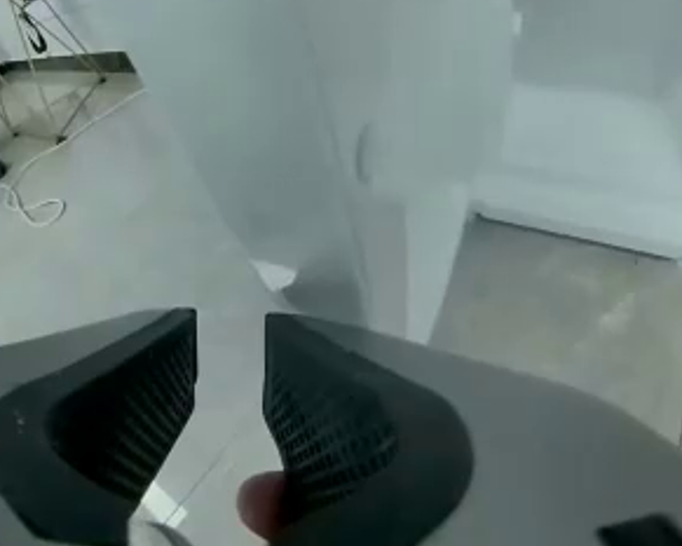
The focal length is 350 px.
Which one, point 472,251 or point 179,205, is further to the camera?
point 179,205

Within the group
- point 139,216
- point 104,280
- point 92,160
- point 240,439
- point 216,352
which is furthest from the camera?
point 92,160

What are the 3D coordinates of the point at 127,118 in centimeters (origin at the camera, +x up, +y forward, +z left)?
(38.8, 76.4, 56.3)

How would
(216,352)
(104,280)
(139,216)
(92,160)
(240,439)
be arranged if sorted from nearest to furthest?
(240,439)
(216,352)
(104,280)
(139,216)
(92,160)

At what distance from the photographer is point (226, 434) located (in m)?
0.37

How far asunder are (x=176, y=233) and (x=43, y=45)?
1614 mm

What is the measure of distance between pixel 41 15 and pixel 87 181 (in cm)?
117.7

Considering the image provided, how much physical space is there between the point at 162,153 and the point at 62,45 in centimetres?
115.0

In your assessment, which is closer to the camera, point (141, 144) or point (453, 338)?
point (453, 338)

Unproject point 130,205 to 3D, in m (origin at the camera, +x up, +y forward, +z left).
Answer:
(0.107, 0.578, 0.387)

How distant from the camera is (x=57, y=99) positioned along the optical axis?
3.209 feet

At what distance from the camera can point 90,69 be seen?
104.9 centimetres

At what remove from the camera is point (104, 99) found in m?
0.87

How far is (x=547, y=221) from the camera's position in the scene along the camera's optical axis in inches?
15.77

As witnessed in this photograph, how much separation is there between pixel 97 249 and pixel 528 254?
63.7 centimetres

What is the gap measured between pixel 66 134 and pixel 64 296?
64.6cm

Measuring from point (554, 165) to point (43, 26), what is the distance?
192.0 centimetres

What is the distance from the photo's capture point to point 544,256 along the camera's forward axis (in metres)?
0.41

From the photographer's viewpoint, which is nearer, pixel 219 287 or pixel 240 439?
pixel 240 439

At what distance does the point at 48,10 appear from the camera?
834 mm

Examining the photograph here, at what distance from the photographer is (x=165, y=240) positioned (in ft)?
1.71

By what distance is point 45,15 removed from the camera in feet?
2.86

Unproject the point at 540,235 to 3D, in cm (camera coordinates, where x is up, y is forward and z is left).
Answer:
(3.1, 42.6, -23.5)
